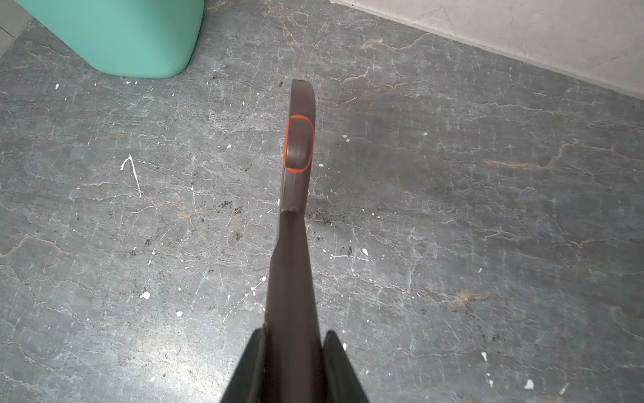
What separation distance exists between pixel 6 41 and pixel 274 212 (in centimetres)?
67.8

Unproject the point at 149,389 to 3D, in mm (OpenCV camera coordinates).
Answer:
(-204, 207, 280)

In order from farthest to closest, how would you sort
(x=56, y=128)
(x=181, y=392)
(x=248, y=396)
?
(x=56, y=128), (x=181, y=392), (x=248, y=396)

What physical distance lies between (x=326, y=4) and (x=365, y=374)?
51.2cm

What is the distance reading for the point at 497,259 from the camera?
0.331m

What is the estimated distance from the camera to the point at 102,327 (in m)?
0.294

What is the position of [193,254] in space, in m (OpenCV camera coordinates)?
(-0.171, 0.066, 0.320)

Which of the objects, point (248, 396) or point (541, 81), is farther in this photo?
point (541, 81)

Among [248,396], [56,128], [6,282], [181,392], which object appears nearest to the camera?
[248,396]

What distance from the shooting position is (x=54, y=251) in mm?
315

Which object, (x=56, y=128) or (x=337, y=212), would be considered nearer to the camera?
(x=337, y=212)

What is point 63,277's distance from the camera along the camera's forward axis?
0.307 metres

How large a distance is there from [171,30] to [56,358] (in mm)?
431

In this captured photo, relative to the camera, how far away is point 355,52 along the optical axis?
405mm

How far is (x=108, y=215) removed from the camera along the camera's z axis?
1.080 ft

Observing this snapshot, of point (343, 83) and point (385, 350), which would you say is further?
point (343, 83)

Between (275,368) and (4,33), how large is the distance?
2.684 feet

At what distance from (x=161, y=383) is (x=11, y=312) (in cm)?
23.4

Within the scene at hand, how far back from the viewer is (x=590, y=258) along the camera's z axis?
0.335 meters

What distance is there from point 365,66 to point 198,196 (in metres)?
0.310

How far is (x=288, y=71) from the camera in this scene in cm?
39.4

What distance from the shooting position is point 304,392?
7.0cm

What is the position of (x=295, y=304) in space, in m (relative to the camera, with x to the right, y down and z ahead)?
(-0.011, 0.036, 0.095)
